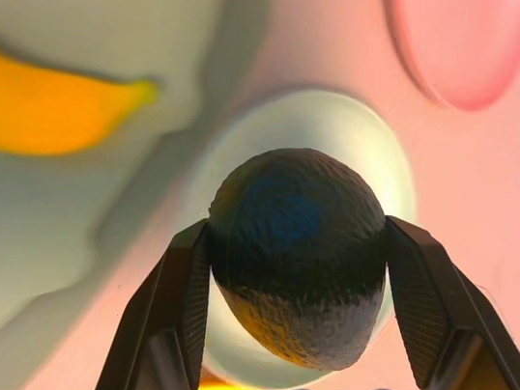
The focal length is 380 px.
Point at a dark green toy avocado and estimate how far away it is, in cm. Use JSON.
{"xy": [297, 231], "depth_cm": 10.2}
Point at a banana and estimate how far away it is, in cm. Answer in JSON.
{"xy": [26, 110], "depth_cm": 16.2}
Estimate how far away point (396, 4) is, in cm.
27.8
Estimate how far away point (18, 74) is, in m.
0.158
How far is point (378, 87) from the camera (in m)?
0.280
